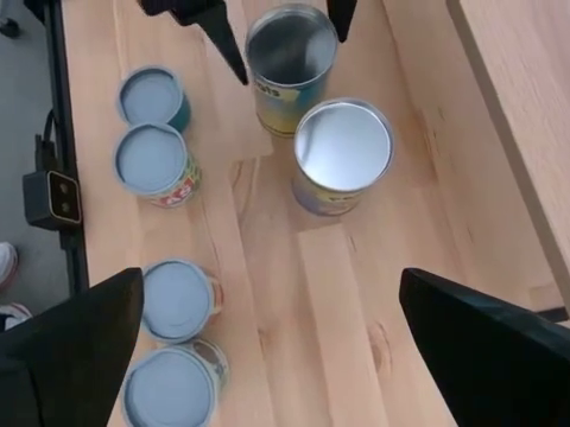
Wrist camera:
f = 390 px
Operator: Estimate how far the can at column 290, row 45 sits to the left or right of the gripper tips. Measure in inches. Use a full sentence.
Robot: Taken left-right from the claw, the can at column 290, row 45 is located 1.0 inches right.
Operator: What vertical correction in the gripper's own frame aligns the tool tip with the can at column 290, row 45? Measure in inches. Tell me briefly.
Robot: Go 2.9 inches up.
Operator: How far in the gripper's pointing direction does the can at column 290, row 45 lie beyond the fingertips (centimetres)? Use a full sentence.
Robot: To be level with the can at column 290, row 45, the gripper must still advance 21.3 centimetres.
